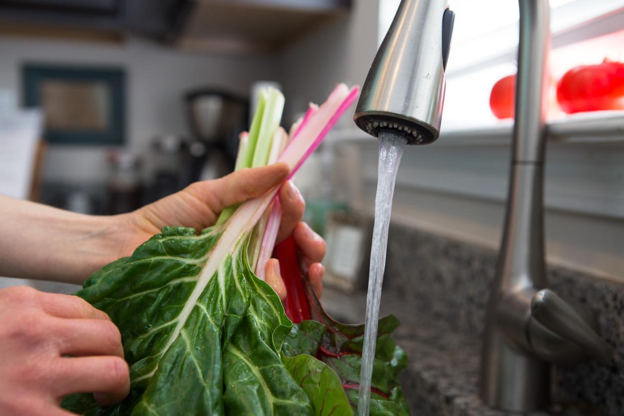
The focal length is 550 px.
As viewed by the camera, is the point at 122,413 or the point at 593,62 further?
the point at 593,62

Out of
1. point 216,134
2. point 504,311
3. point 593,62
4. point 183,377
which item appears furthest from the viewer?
point 216,134

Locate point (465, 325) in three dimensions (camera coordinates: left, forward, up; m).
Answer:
(-0.25, 0.92, -0.19)

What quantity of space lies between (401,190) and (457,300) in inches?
15.7

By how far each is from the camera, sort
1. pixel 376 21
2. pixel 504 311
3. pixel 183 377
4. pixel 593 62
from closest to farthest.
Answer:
pixel 183 377, pixel 504 311, pixel 593 62, pixel 376 21

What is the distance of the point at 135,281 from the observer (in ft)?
1.66

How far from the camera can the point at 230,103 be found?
93.0 inches

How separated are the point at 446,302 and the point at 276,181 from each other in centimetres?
47

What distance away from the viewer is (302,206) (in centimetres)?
70

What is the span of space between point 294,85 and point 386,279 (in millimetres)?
1276

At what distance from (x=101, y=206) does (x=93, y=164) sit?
22 centimetres

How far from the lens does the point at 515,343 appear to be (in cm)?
61

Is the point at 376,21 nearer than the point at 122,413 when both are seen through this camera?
No

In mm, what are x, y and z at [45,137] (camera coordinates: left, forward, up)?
(1212, 2518, 320)

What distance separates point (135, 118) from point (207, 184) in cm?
207

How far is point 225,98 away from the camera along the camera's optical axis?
2332 millimetres

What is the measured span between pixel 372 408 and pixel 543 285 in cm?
29

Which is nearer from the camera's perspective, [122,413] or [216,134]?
[122,413]

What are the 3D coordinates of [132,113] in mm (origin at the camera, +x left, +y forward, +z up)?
(840, 2598, 444)

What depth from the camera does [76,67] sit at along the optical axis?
8.32 ft

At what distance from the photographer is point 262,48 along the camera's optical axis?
2.54 meters

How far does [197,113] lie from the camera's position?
2.33 meters

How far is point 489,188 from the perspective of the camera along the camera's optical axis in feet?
3.02
